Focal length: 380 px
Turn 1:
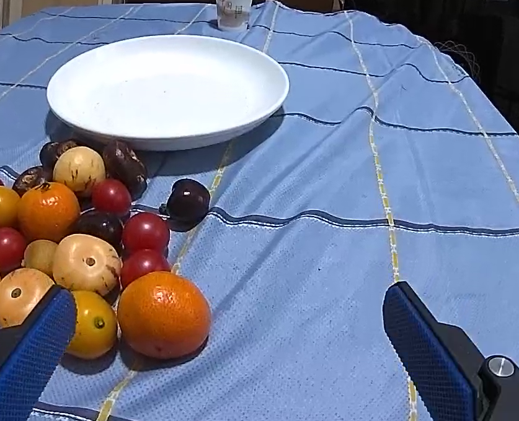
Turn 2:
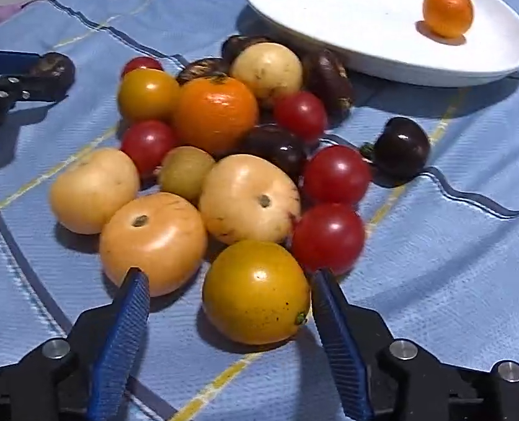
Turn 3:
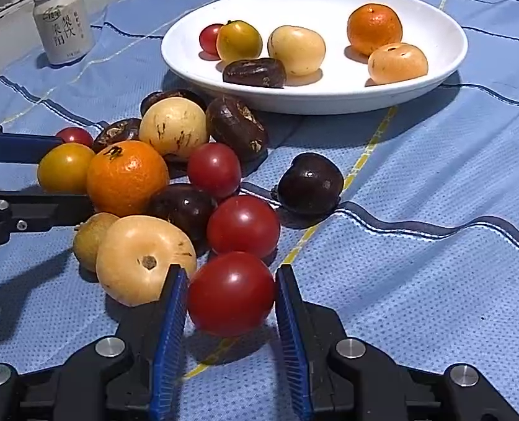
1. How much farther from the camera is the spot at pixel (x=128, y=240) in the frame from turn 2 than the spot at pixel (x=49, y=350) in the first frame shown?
5 cm
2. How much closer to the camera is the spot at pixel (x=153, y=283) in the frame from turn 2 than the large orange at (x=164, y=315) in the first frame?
4 cm
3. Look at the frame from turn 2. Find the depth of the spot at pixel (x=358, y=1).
Approximately 32 cm
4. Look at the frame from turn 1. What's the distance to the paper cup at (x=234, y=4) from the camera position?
Approximately 58 cm
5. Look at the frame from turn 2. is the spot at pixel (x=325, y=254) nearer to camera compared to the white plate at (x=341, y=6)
Yes
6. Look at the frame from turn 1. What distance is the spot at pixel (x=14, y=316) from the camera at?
Approximately 17 cm
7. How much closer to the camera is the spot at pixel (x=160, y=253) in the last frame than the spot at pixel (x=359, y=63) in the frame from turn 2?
7 cm
